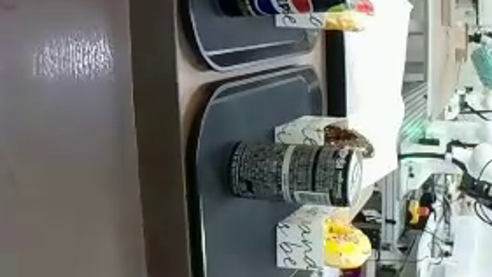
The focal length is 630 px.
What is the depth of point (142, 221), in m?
0.497
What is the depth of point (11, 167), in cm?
35.5
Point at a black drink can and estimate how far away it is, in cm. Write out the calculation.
Pixel: (295, 174)
Edges: (229, 169), (360, 178)
Size in the image = sqrt((360 - 229)^2 + (178 - 169)^2) = 131 px
True size: about 12.2 cm
Depth = focal length * true size / size in the image = 630 * 12.2 / 131 = 58.7 cm
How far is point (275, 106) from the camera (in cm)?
68.9
